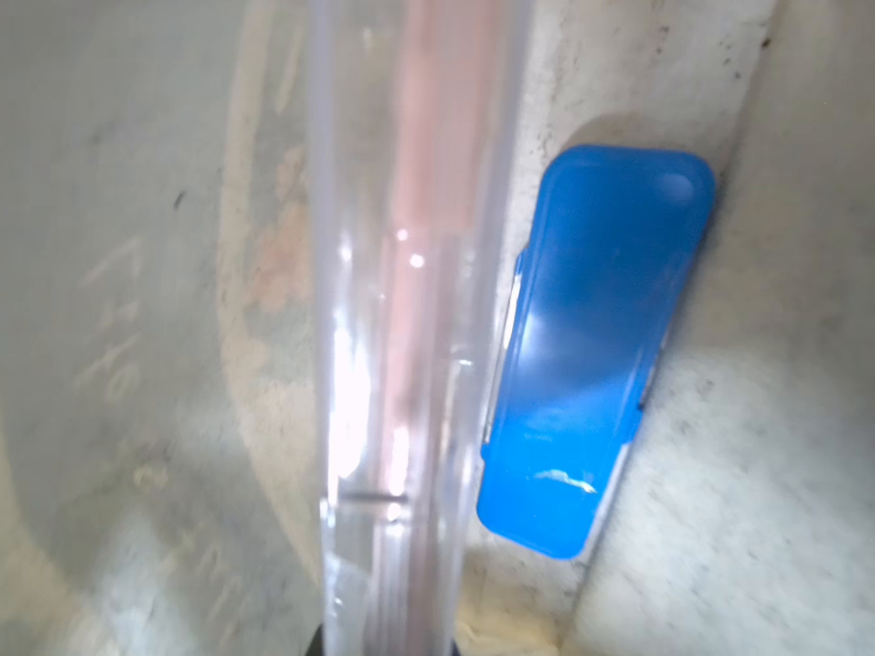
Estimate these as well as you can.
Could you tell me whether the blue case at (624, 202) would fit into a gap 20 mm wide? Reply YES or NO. NO
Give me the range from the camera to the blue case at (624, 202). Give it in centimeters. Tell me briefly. From the viewpoint of this photo, the blue case at (624, 202) is 14.0 cm away.
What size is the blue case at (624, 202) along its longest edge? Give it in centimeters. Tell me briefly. The longest side of the blue case at (624, 202) is approximately 14.6 cm.
